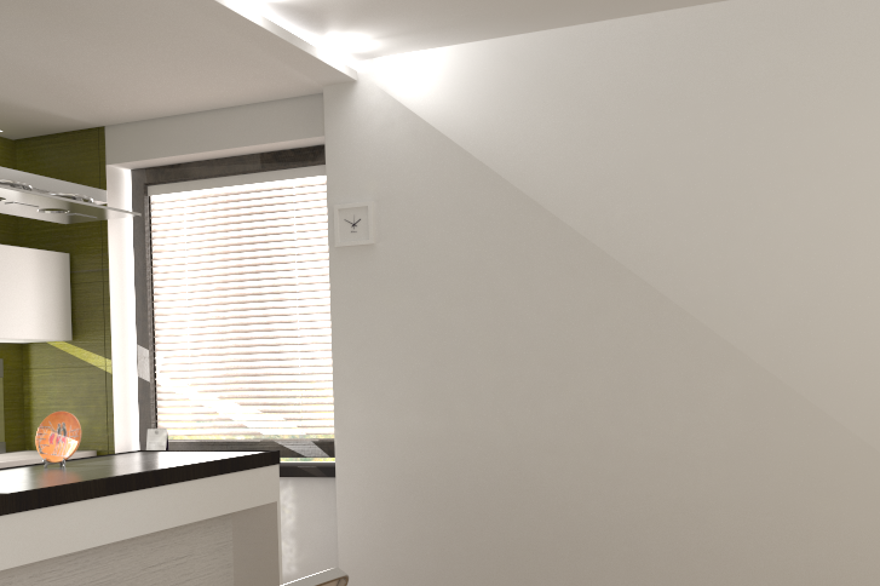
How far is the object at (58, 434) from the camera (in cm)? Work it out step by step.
Edges: (58, 411), (58, 462)
True span ~ 17.8 cm
Span in the image = 462 - 411 = 51 px
Focal length ~ 1070 px
Distance from the camera = focal length * true span / span in the image = 1070 * 17.8 / 51 = 373.5 cm
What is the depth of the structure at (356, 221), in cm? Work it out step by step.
Edges: (353, 204), (353, 246)
True span ~ 17.8 cm
Span in the image = 246 - 204 = 42 px
Distance from the camera = focal length * true span / span in the image = 1070 * 17.8 / 42 = 453.5 cm
